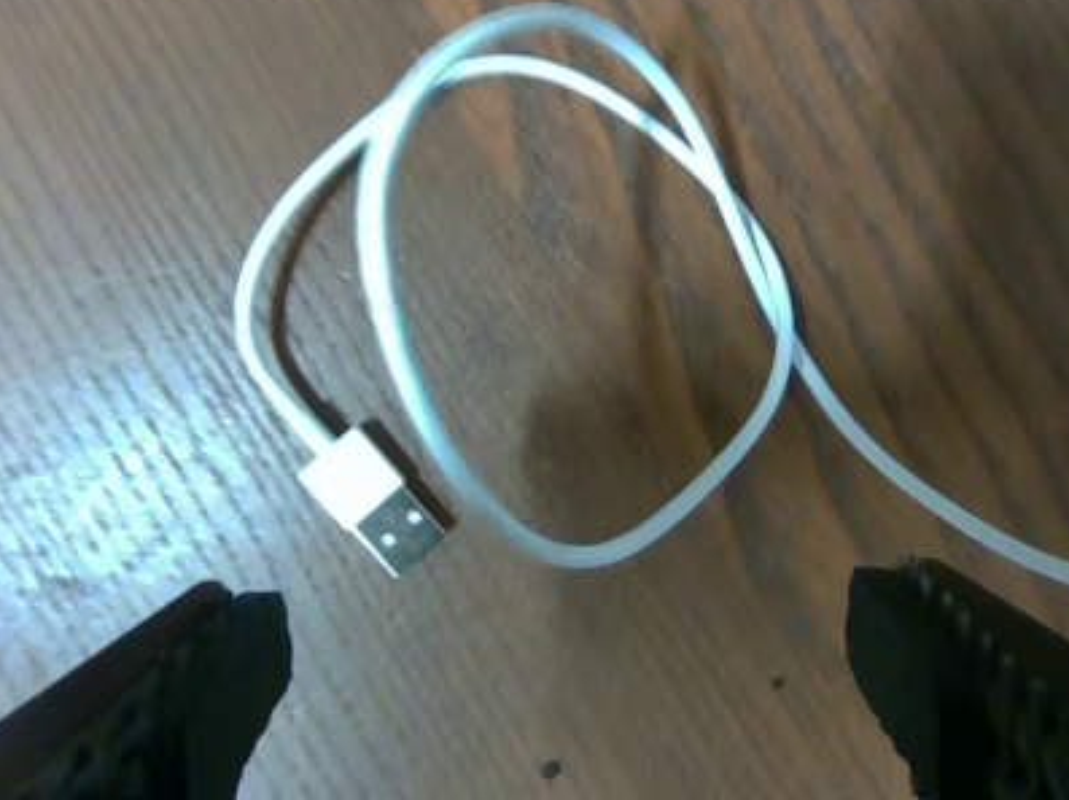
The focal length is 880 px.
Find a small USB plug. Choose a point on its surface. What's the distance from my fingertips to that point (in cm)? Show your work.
Where the fingertips would meet: at (550, 624), depth ≈ 9.5 cm
Small USB plug: at (351, 478), depth ≈ 15.7 cm
Ahead = object depth - fingertip depth = 15.7 - 9.5 = 6.2 cm
Right of the fingertips ≈ -3.6 cm
Down from the fingertips ≈ -0.4 cm
Distance = sqrt(ahead^2 + right^2 + down^2) = sqrt(6.2^2 + (-3.6)^2 + (-0.4)^2) = 7.2 cm
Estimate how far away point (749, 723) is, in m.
0.161
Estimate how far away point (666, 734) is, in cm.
16.1
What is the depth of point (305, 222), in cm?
16.1
